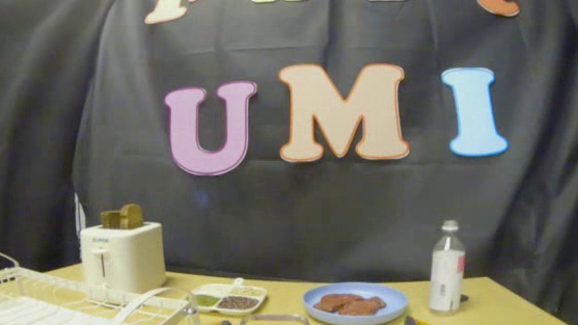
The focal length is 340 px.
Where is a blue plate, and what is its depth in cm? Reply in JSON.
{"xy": [352, 288], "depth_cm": 69.2}
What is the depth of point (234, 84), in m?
0.997
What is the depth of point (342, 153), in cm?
94.0
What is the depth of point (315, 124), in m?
0.957
